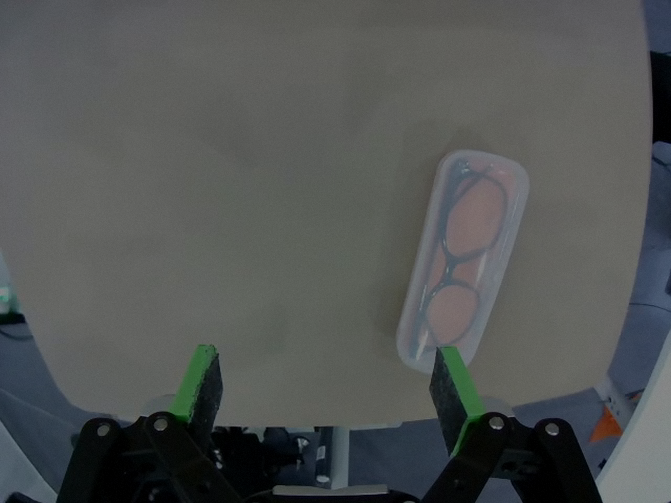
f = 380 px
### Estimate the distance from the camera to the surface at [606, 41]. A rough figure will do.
about 20cm

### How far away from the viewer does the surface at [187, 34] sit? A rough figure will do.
about 21cm

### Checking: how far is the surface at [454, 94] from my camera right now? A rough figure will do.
about 22cm

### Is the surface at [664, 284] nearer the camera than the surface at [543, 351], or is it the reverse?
the surface at [543, 351]

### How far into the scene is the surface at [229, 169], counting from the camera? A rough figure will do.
about 25cm

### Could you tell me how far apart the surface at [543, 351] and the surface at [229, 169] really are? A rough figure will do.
about 30cm

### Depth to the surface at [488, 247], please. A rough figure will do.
about 26cm

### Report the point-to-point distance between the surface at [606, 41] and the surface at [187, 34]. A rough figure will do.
about 30cm

